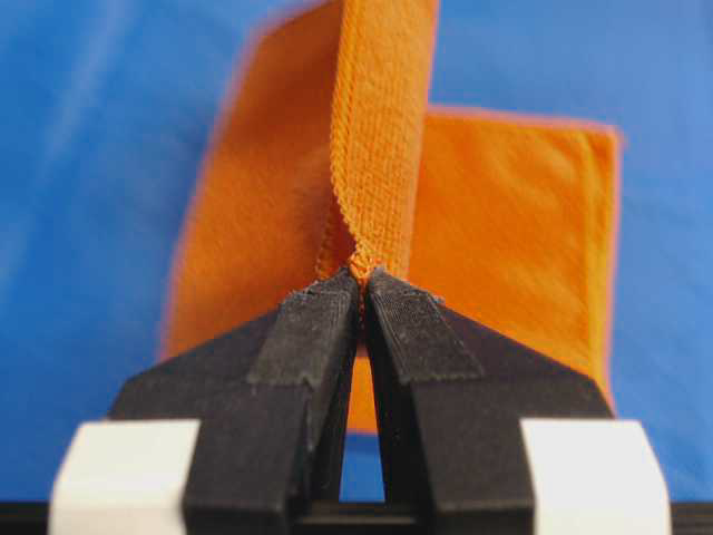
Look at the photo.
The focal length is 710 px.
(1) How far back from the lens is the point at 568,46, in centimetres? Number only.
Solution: 32.9
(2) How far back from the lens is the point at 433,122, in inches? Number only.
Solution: 11.5
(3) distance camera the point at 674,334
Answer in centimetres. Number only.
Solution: 26.5
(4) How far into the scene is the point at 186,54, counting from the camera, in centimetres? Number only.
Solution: 33.3
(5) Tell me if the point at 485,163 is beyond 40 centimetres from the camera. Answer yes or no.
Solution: no
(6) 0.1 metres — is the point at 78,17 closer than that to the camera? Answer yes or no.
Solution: no
